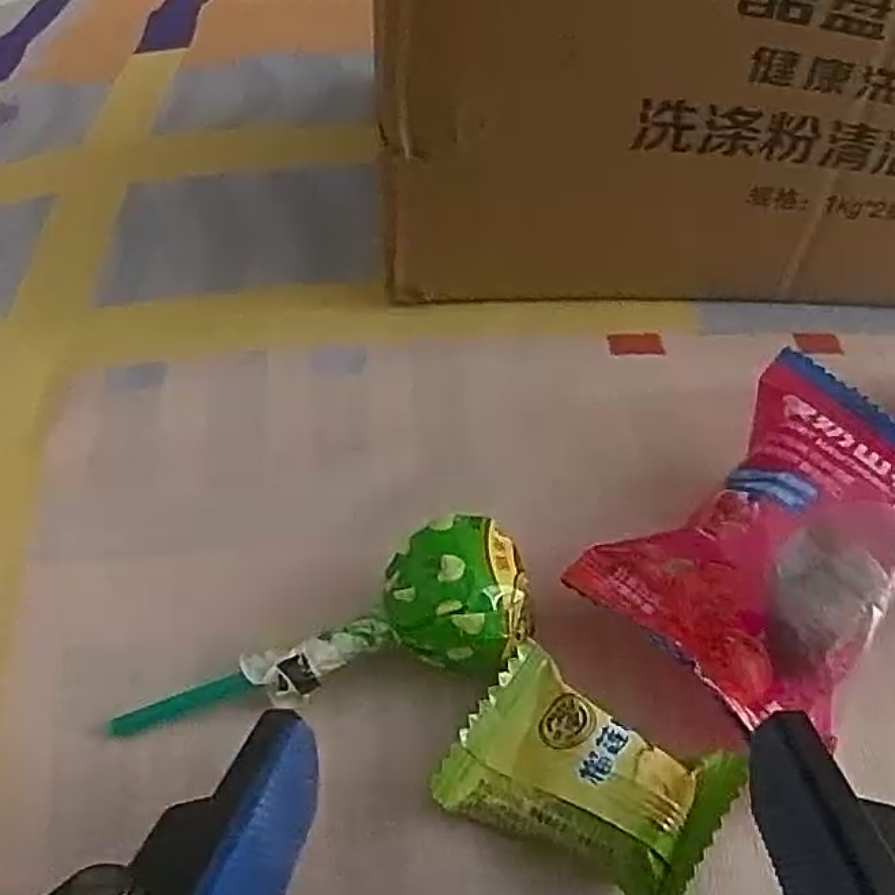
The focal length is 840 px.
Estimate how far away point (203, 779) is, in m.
0.126
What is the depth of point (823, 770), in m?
0.093
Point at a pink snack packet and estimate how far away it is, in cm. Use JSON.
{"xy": [773, 589], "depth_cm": 13.8}
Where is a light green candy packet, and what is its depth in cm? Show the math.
Pixel: (545, 766)
Endpoints: (472, 715), (706, 847)
Span in the image = √((706 - 472)² + (847 - 715)²) = 269 px
True span ≈ 4.1 cm
Distance from the camera = focal length · true span / span in the image = 840 · 4.1 / 269 = 12.8 cm
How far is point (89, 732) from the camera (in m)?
0.128
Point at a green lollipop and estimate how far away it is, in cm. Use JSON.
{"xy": [455, 589], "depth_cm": 12.9}
